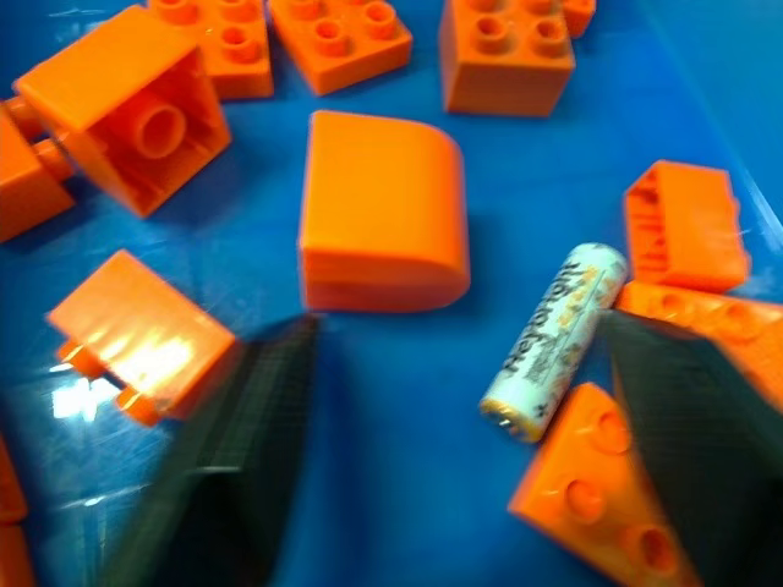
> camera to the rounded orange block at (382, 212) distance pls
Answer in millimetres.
~91 millimetres
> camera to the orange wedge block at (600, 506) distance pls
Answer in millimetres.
~91 millimetres
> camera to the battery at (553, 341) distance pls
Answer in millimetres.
~102 millimetres
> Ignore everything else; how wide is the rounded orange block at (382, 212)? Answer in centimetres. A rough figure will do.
~3 centimetres
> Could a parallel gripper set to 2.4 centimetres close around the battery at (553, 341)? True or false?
true
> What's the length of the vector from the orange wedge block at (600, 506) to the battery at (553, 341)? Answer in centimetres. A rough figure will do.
~3 centimetres
